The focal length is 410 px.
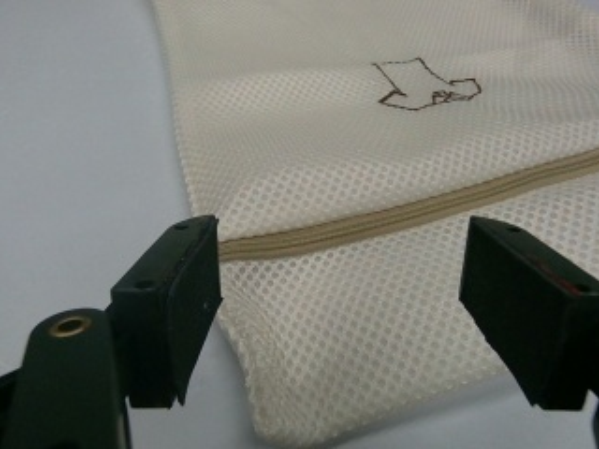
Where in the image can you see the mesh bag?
[429,188]

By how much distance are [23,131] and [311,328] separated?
196 mm

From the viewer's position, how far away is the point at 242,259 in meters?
0.16

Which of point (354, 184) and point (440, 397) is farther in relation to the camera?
point (354, 184)

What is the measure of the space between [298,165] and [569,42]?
9.16 inches

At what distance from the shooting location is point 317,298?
0.15m

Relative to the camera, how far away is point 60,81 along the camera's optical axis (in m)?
0.25

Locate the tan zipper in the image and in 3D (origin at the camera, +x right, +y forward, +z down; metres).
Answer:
[468,197], at (0.074, 0.177, -0.012)

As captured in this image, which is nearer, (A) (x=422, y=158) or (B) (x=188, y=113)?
(A) (x=422, y=158)

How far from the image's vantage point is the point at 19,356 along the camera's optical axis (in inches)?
5.65

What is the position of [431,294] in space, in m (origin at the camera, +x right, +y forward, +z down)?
(0.048, 0.146, 0.025)

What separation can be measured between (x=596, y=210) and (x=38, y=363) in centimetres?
20.0

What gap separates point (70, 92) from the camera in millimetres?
246

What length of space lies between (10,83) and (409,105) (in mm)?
244

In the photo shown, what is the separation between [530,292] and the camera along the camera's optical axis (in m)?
0.07

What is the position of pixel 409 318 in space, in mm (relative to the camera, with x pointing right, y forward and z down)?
(38, 141, 33)

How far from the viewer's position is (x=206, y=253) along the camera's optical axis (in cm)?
9.0

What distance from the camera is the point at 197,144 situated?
0.688ft

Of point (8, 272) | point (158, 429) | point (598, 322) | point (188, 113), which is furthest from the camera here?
point (188, 113)
